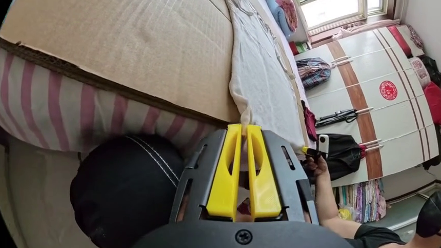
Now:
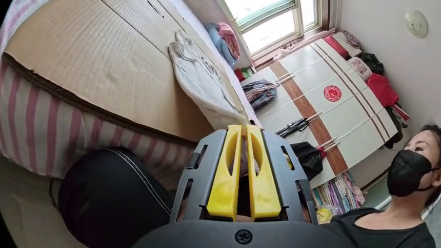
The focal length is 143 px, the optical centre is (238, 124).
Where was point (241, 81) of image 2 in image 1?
[295, 55]
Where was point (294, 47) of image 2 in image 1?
[355, 29]
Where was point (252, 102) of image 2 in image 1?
[303, 80]
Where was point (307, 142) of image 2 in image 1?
[351, 137]
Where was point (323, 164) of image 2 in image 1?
[360, 164]
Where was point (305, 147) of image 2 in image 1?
[348, 141]
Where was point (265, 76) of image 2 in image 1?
[321, 54]
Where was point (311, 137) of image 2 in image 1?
[356, 131]
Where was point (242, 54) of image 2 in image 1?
[300, 27]
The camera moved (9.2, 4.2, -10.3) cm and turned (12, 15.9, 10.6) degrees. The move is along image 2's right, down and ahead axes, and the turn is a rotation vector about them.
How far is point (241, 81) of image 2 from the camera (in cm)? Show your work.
In image 1: (295, 55)
Lens distortion: too large to triangulate
Depth: about 474.7 cm
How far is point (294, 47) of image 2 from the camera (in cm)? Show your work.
In image 1: (355, 29)
Lens distortion: too large to triangulate
Depth: about 453.1 cm
